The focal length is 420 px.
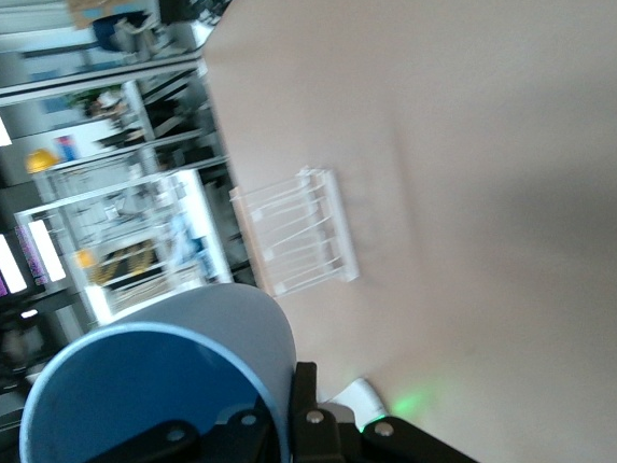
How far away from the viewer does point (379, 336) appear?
0.872m

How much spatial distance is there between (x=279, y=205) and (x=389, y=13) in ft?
1.685

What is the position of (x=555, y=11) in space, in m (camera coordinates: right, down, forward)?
(0.208, -0.186, 0.343)

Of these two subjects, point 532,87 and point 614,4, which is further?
point 532,87

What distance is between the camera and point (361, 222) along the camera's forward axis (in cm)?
77.7

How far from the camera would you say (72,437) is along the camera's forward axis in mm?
141

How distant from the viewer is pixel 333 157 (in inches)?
31.05

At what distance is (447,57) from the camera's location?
0.462m

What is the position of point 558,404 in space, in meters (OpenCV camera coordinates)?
(0.298, 0.206, 0.485)

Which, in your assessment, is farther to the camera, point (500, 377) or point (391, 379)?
point (391, 379)

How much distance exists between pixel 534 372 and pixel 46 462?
1.727 ft

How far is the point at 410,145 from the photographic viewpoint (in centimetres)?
57.1

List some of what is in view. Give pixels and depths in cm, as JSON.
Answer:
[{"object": "cup", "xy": [155, 392], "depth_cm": 18.1}]

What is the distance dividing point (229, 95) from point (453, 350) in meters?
0.971

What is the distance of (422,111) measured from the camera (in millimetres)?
527

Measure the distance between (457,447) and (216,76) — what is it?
1.190m

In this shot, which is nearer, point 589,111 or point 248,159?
point 589,111

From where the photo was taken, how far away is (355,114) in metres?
0.669
